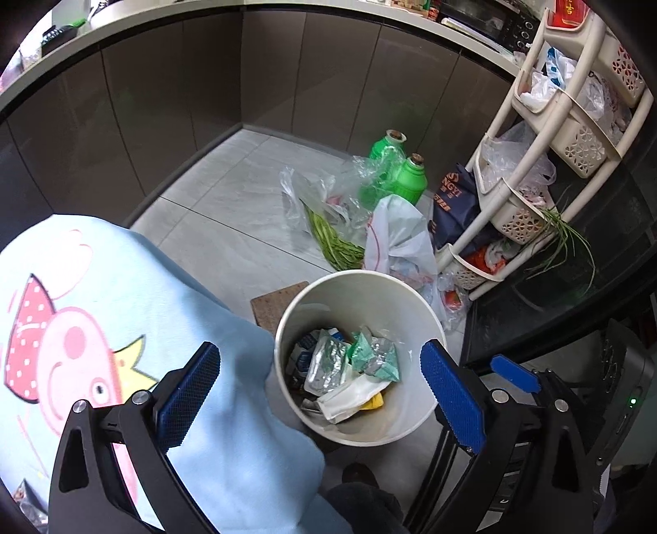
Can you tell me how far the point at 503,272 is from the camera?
662mm

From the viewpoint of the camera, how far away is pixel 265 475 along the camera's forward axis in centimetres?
10.9

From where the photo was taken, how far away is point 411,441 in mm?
623

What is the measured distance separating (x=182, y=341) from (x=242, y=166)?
110.0 cm

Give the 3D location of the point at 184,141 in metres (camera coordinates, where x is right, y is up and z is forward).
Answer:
(-0.604, 0.592, 0.870)

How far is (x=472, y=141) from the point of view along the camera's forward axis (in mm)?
803

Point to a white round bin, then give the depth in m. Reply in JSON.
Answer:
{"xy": [349, 299], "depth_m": 0.344}

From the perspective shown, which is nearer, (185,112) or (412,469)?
(412,469)

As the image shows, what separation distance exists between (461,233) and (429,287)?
0.213 metres

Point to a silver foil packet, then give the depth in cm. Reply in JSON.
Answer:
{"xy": [328, 365], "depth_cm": 36.1}

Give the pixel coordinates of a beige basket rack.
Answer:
[534, 185]

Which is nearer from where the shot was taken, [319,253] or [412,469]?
[412,469]

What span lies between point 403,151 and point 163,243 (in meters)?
0.882

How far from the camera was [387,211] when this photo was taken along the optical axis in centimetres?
70.2

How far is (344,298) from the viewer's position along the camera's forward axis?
0.340 meters

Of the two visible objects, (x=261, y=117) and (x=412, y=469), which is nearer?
(x=412, y=469)

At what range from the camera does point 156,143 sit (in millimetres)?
727

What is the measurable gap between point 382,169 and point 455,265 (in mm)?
376

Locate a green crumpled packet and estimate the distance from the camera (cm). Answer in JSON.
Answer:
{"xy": [376, 357], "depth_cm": 35.7}

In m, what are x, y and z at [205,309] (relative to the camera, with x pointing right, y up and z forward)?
(-0.083, -0.024, 0.164)

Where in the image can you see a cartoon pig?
(75, 356)

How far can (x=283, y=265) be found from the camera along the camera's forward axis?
32.93 inches
